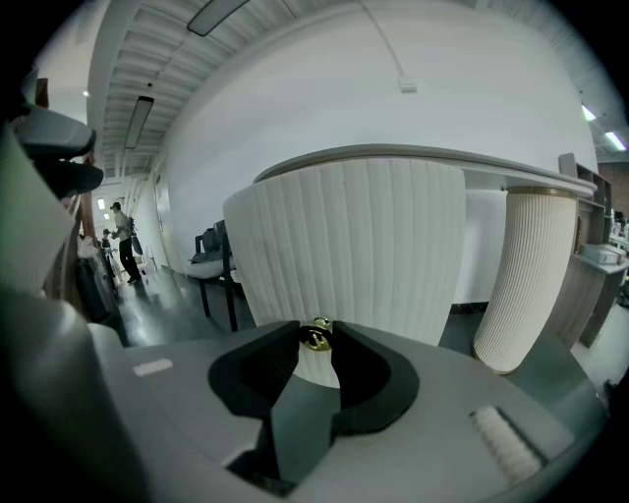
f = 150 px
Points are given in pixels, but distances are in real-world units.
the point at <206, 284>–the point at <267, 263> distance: 1.95m.
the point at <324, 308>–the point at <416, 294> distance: 0.08m.
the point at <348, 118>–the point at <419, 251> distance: 0.90m.
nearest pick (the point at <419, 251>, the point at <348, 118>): The point at <419, 251>.
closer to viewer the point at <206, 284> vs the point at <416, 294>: The point at <416, 294>.
